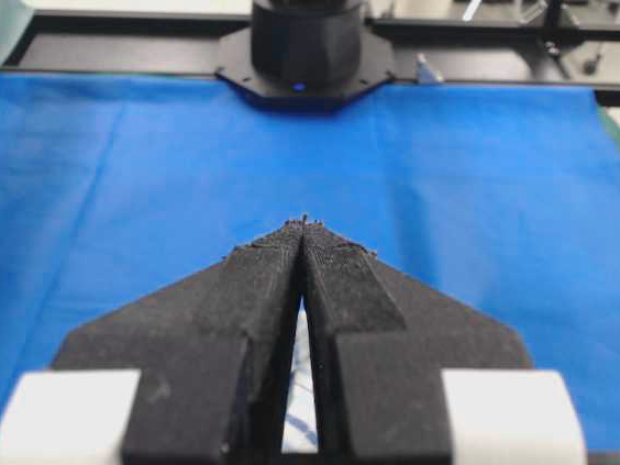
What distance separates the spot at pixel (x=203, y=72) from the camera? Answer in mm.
818mm
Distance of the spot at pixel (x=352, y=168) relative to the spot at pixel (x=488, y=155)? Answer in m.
0.14m
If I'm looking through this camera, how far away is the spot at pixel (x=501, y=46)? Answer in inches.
36in
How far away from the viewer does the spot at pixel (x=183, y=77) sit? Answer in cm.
80cm
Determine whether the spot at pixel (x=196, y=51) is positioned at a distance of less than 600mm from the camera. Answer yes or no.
no
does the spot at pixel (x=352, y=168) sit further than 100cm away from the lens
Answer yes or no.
no
